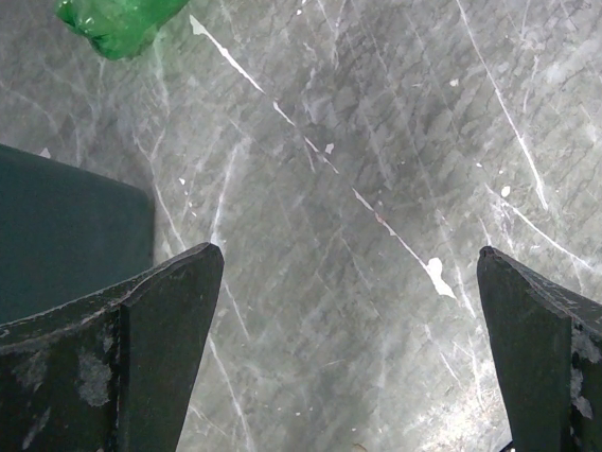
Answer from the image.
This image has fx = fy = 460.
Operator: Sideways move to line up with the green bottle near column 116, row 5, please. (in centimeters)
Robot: 19 cm left
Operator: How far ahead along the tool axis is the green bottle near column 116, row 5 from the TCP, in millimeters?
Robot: 257 mm
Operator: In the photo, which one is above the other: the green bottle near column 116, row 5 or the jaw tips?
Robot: the green bottle near column 116, row 5
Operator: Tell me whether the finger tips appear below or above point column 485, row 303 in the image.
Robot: above
